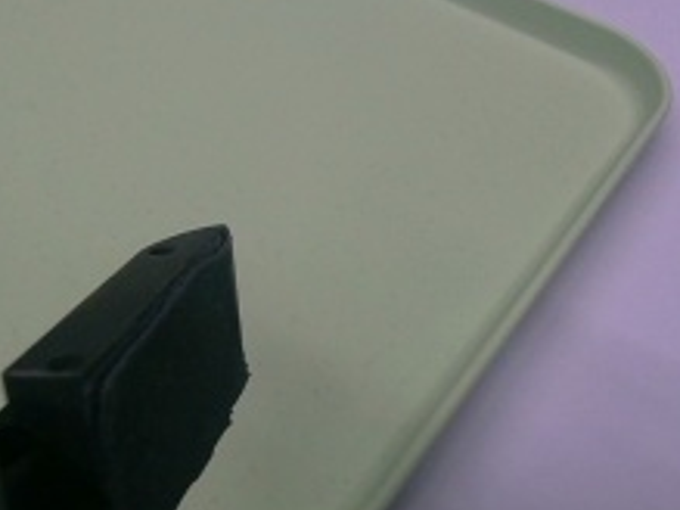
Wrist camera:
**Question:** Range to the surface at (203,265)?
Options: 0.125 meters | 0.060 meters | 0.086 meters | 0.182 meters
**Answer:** 0.086 meters

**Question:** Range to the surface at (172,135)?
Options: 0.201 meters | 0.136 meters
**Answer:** 0.201 meters

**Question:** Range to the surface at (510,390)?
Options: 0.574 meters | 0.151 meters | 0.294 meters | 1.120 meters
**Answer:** 0.151 meters

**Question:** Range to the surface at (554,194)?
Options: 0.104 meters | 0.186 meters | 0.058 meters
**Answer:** 0.186 meters

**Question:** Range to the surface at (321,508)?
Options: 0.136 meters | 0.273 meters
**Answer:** 0.136 meters

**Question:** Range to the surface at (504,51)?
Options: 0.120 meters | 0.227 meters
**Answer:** 0.227 meters

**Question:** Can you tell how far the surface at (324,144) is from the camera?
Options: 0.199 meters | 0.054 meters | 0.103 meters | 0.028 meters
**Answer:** 0.199 meters

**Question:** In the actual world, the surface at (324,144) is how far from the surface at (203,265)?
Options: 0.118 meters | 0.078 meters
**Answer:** 0.118 meters

